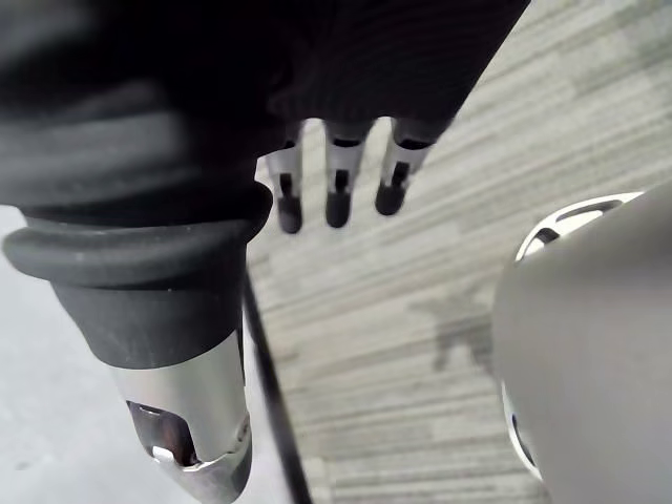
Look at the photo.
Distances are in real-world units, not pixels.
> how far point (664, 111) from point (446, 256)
approx. 13.8in
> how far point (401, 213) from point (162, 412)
approx. 21.8in
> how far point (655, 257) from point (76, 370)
approx. 21.0in
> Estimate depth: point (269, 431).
approx. 24.6in
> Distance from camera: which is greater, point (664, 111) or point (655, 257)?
point (664, 111)
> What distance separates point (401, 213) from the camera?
approx. 22.8in
